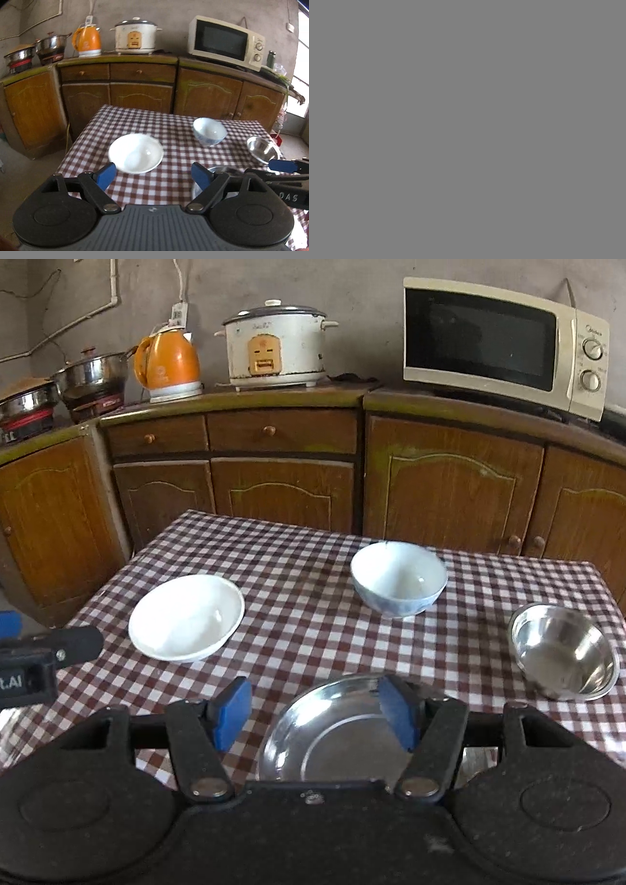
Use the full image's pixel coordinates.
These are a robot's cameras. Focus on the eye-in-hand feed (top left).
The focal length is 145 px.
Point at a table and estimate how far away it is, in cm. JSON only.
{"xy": [135, 120], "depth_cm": 62.2}
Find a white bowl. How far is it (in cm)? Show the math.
Location: (136, 154)
Edges: (107, 155), (163, 152)
Size in pixels = √((163 − 107)² + (155 − 152)²) = 56 px
True size ≈ 15.4 cm
Depth = focal length × true size ÷ size in pixels = 145 × 15.4 ÷ 56 = 39.9 cm
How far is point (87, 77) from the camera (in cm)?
76.5
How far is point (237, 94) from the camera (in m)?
0.712
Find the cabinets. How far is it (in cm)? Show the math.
Location: (143, 90)
Edges: (109, 93), (171, 99)
Size in pixels = √((171 − 109)² + (99 − 93)²) = 62 px
True size ≈ 36.8 cm
Depth = focal length × true size ÷ size in pixels = 145 × 36.8 ÷ 62 = 86.1 cm
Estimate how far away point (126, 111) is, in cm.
68.5
